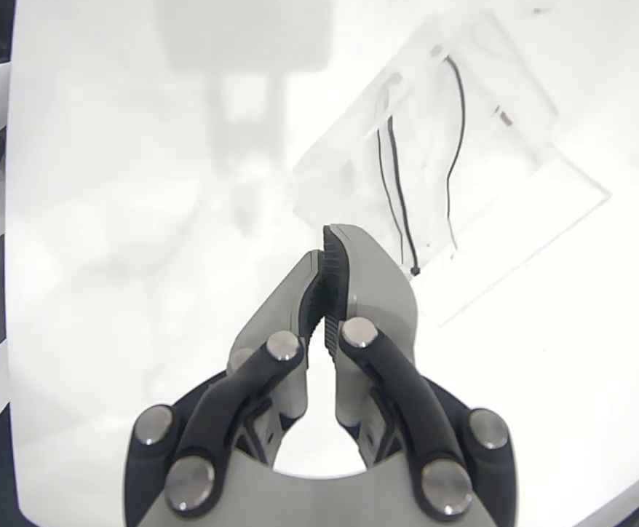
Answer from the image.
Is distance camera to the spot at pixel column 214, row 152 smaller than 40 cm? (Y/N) Y.
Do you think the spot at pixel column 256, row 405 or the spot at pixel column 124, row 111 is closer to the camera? spot at pixel column 256, row 405
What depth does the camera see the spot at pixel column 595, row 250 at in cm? 20.2
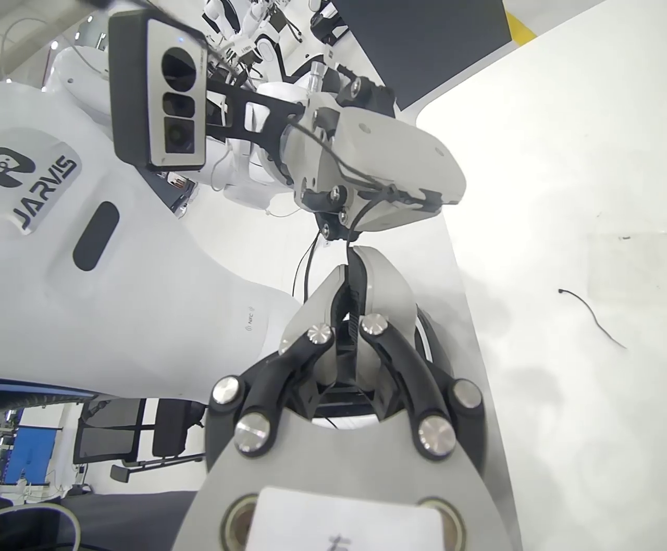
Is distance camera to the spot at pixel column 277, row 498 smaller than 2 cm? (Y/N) N.
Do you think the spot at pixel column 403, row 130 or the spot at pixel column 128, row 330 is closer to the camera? spot at pixel column 403, row 130
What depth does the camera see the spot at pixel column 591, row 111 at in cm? 37.1
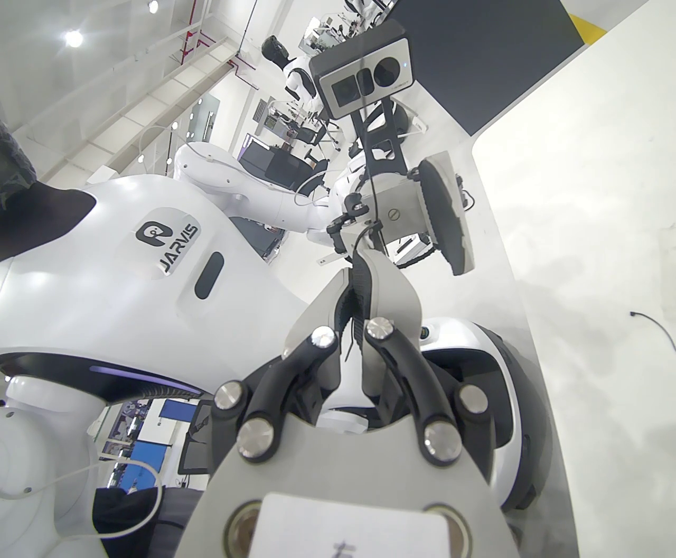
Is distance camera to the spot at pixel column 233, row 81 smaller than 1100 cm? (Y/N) Y.
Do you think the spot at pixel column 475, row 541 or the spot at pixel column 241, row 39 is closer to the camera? spot at pixel column 475, row 541
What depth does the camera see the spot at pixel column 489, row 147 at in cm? 57.5
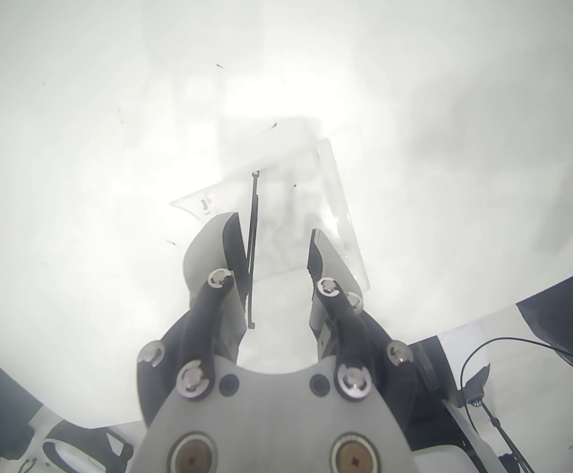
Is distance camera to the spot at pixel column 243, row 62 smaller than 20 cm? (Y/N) Y.
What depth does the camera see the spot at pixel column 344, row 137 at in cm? 13.7
